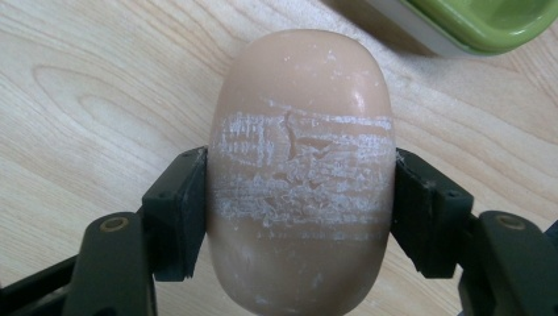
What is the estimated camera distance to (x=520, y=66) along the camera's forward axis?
14.1cm

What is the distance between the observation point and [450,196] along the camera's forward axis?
6.6 cm

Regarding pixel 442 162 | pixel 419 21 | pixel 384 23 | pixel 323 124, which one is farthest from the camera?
pixel 442 162

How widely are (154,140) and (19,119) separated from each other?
63 mm

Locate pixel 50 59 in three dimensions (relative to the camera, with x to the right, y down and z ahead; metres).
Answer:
(-0.102, -0.044, 0.127)

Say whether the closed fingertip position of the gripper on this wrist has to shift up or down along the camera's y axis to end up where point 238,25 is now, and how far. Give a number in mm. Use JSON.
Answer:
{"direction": "up", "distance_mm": 65}

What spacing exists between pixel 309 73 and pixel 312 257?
0.04 metres

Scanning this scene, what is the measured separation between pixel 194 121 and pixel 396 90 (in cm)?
10.1

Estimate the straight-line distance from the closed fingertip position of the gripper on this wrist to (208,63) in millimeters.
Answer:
67

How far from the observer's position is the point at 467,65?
0.14 meters

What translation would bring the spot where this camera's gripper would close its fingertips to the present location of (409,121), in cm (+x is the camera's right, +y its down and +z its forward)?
(5.8, -2.5, 3.4)

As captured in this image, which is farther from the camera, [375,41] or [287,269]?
[375,41]

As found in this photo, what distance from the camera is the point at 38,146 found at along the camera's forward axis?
5.46 inches

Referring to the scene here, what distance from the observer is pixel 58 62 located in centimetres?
12.7

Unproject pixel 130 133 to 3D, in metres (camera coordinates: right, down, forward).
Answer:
(-0.072, -0.012, 0.139)

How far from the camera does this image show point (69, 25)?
0.404 ft

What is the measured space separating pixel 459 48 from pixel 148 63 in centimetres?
12.9

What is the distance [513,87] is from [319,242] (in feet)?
0.47

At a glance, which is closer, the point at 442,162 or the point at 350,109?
the point at 350,109

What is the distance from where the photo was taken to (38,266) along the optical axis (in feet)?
0.52

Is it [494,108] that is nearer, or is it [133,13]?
[133,13]

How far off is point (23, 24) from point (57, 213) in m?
0.09

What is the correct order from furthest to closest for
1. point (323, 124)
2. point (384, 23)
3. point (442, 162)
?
point (442, 162) > point (384, 23) > point (323, 124)

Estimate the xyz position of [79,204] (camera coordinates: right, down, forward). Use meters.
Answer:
(-0.104, 0.025, 0.149)

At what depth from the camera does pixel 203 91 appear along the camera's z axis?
0.14 metres

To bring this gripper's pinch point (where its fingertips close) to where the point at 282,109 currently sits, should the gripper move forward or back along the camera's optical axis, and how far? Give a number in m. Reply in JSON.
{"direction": "back", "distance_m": 0.046}

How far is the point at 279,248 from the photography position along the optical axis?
0.233ft
